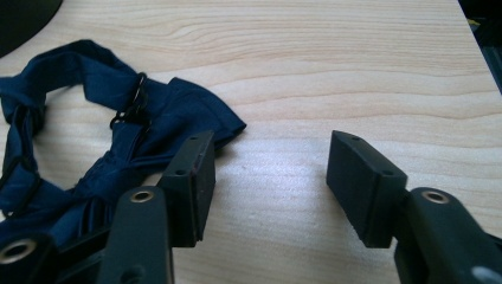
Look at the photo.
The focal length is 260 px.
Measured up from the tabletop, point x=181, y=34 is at 0 cm.
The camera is 11 cm above the tabletop.
